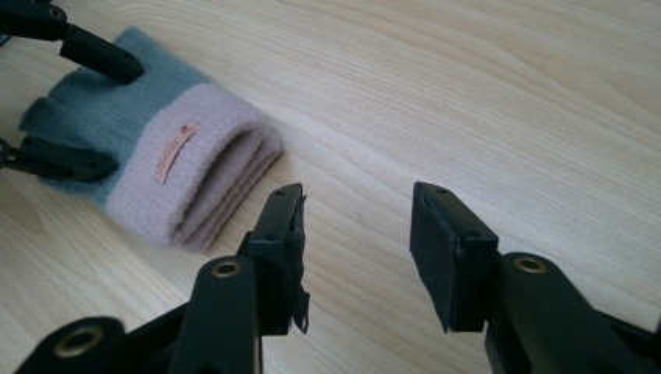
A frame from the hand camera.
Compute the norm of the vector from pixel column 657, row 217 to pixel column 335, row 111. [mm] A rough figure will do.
about 167 mm
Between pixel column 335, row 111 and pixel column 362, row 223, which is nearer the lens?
pixel column 362, row 223
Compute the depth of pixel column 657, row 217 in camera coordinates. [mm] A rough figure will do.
about 158 mm
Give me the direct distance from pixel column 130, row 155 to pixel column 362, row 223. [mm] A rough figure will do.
about 130 mm
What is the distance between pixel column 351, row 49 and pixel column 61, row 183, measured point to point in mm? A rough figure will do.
about 186 mm
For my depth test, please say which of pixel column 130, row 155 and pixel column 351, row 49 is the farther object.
pixel column 351, row 49
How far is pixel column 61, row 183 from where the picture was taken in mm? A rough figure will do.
about 184 mm
